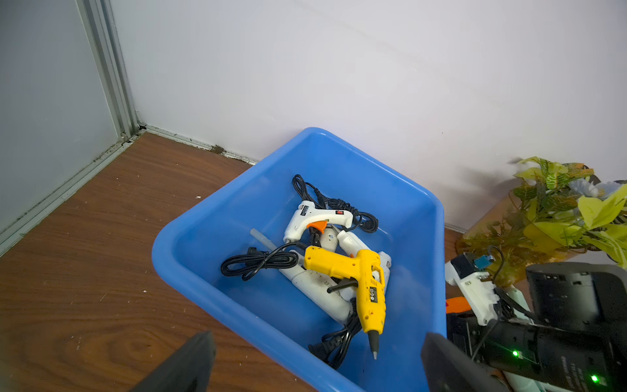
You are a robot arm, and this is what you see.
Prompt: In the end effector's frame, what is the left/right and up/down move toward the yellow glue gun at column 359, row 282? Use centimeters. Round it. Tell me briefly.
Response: Go 6 centimeters to the right and 12 centimeters down.

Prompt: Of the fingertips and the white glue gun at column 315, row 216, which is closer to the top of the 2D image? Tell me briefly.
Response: The white glue gun at column 315, row 216 is closer to the top edge than the fingertips.

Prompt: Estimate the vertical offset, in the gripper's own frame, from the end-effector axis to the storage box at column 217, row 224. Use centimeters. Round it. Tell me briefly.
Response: It's 5 centimeters down.

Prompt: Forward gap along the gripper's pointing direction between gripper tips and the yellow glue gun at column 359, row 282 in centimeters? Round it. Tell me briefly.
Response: 16 centimeters forward.

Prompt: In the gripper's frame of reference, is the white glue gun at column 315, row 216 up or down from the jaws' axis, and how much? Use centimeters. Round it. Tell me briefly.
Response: Shift 10 centimeters down.

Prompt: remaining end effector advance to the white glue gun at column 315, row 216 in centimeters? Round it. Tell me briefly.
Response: Approx. 29 centimeters.

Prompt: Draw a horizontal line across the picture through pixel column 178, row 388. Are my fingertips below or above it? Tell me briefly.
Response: In the picture, the fingertips are above pixel column 178, row 388.

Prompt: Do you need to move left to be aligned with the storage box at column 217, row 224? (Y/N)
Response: Y

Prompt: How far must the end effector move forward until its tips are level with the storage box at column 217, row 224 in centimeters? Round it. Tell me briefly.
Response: The storage box at column 217, row 224: 17 centimeters.

